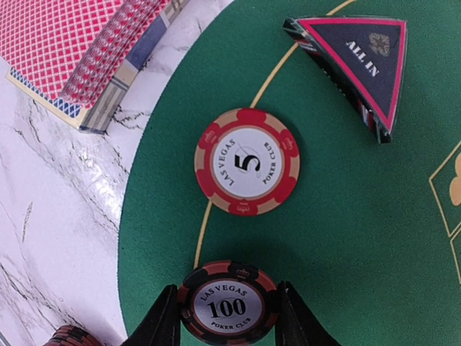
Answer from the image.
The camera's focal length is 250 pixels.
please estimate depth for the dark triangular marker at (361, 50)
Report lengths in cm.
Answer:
8.8 cm
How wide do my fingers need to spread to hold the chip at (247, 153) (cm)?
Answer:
4.0 cm
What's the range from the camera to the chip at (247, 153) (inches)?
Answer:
3.6 in
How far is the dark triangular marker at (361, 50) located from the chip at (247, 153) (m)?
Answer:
0.068 m
